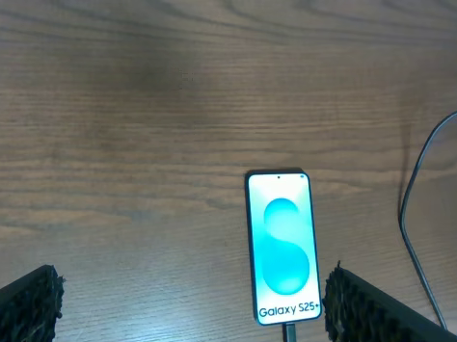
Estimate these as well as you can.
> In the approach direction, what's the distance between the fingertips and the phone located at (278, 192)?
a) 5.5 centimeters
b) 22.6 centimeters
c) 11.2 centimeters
b
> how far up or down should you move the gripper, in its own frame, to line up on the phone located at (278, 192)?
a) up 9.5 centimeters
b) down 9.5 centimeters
b
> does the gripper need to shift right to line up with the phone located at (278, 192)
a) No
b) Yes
b
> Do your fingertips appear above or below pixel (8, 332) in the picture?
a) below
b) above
b
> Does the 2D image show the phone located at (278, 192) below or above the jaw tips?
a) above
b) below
a
